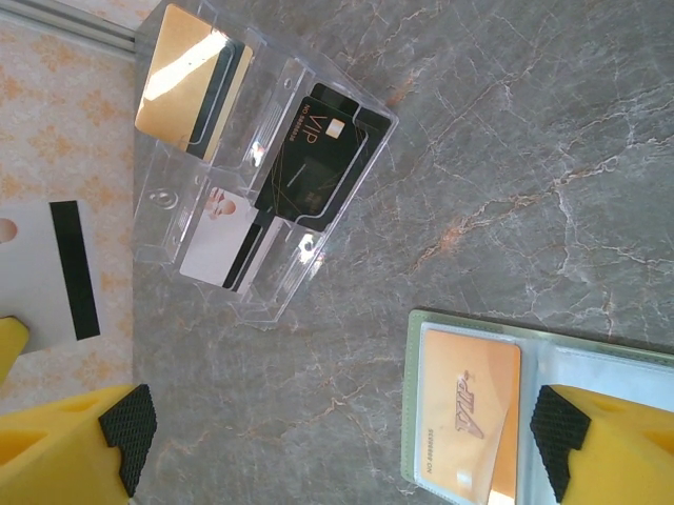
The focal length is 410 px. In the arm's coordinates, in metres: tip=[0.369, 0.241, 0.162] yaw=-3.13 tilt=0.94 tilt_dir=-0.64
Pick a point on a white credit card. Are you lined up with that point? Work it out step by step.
White credit card: pixel (50, 281)
Going straight down, the gripper lands at: (566, 337)
Gap right in the picture ≈ -0.204 m
Gap up in the picture ≈ 0.025 m
Picture right, in the arm's axes = (cos(yaw), sin(yaw)) = (cos(-3.13), sin(-3.13)) = (-1.000, -0.012)
Picture up, in the arm's axes = (-sin(yaw), cos(yaw)) = (0.012, -1.000)
Move = gap right * picture right + gap up * picture up = -0.204 * (-1.000, -0.012) + 0.025 * (0.012, -1.000) = (0.204, -0.023) m
New position = tip + move = (0.369, 0.241) + (0.204, -0.023) = (0.573, 0.218) m
Length of the move = sqrt(0.204^2 + (-0.023)^2) = 0.205 m
Lined up (within 0.02 m)? 0.205 >= 0.02, so no
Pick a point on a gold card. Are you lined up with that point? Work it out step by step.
Gold card: pixel (200, 63)
Going straight down, the gripper lands at: (566, 337)
Gap right in the picture ≈ -0.178 m
Gap up in the picture ≈ 0.163 m
Picture right, in the arm's axes = (cos(yaw), sin(yaw)) = (cos(-3.13), sin(-3.13)) = (-1.000, -0.012)
Picture up, in the arm's axes = (-sin(yaw), cos(yaw)) = (0.012, -1.000)
Move = gap right * picture right + gap up * picture up = -0.178 * (-1.000, -0.012) + 0.163 * (0.012, -1.000) = (0.180, -0.161) m
New position = tip + move = (0.369, 0.241) + (0.180, -0.161) = (0.549, 0.080) m
Length of the move = sqrt(0.180^2 + (-0.161)^2) = 0.241 m
Lined up (within 0.02 m)? 0.241 >= 0.02, so no
